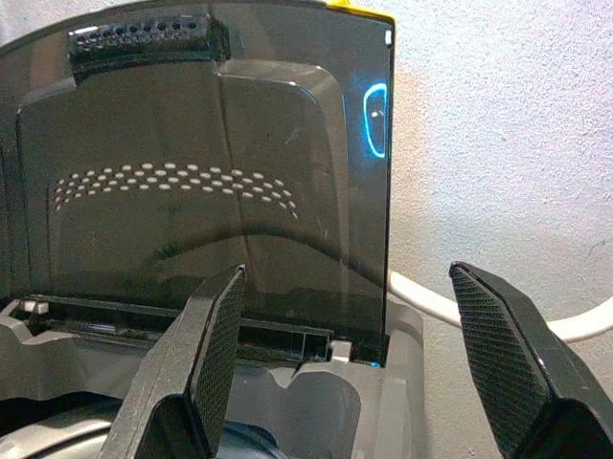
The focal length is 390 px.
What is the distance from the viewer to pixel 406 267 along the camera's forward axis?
457 millimetres

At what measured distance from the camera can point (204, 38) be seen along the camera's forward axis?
299mm

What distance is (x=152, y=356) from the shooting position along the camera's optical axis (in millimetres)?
73

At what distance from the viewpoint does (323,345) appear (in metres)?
0.30

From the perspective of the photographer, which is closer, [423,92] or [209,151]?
[209,151]

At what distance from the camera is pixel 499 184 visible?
1.359ft

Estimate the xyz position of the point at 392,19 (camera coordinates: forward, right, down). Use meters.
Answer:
(0.263, 0.058, -0.140)

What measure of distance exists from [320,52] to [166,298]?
0.873ft

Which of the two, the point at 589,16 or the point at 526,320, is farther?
the point at 589,16

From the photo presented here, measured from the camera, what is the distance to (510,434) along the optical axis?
0.08 meters

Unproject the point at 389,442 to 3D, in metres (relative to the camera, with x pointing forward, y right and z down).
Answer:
(0.205, 0.044, 0.117)

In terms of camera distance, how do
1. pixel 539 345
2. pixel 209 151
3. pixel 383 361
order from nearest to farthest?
pixel 539 345 → pixel 383 361 → pixel 209 151

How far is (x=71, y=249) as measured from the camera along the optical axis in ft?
1.29

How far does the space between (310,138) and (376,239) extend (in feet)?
0.30

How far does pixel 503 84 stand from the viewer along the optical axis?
15.56 inches

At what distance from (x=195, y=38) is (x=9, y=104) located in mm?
215

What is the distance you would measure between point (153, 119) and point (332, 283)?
0.682 ft

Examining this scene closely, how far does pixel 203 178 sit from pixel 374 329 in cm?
19.0

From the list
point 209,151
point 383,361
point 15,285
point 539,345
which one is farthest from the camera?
point 15,285

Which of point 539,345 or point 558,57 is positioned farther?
point 558,57

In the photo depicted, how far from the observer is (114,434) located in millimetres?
62

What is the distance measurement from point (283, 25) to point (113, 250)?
0.869ft

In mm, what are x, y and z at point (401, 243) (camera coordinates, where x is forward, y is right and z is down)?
(454, 110, 23)
